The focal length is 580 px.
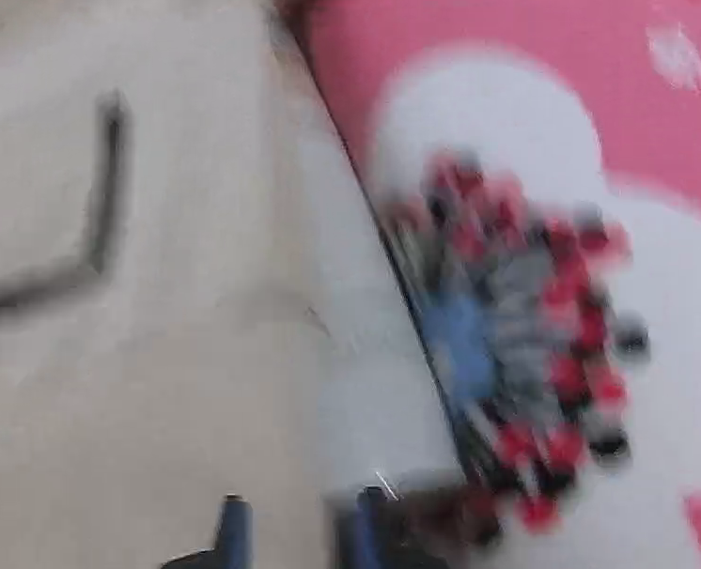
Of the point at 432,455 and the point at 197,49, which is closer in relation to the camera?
the point at 432,455

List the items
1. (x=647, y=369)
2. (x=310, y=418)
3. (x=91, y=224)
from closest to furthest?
1. (x=647, y=369)
2. (x=310, y=418)
3. (x=91, y=224)

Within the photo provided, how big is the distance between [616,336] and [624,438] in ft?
0.093

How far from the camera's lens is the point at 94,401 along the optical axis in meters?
0.177

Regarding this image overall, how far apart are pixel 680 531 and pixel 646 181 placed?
0.111 metres

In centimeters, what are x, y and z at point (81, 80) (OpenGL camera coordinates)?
(-14.9, 12.2, -29.1)

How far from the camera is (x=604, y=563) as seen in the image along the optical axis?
0.116 meters

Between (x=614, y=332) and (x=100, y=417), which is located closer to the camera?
(x=614, y=332)

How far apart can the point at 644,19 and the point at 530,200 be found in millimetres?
149

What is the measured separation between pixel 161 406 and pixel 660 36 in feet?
0.867

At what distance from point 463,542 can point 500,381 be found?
4.5cm

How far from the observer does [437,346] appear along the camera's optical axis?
6.95 inches

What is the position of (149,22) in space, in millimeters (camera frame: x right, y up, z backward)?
(-117, 165, -314)

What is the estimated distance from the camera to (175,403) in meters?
0.169

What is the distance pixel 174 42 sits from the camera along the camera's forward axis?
291mm

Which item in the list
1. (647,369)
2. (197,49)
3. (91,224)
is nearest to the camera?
(647,369)

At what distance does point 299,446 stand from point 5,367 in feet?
0.416

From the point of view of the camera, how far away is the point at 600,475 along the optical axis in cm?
12.8

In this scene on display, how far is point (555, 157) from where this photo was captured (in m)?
0.184

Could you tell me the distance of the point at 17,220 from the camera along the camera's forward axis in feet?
0.795

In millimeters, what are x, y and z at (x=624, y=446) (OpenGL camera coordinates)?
(69, -38, -129)

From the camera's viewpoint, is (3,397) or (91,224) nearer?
(3,397)

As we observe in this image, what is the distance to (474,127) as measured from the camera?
203mm
